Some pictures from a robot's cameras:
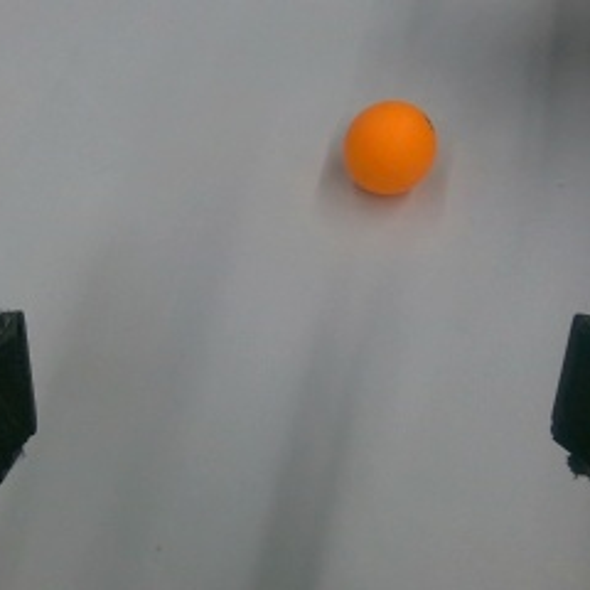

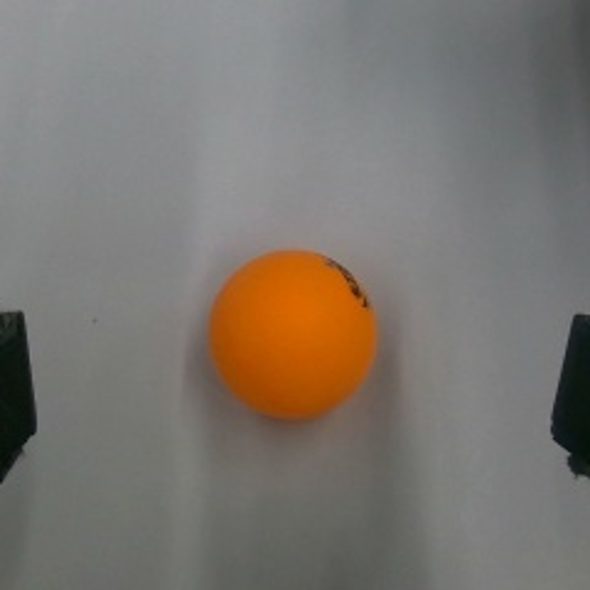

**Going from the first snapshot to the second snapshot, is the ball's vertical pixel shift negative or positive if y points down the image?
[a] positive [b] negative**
a

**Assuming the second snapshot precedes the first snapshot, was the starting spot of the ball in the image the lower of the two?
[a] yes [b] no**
a

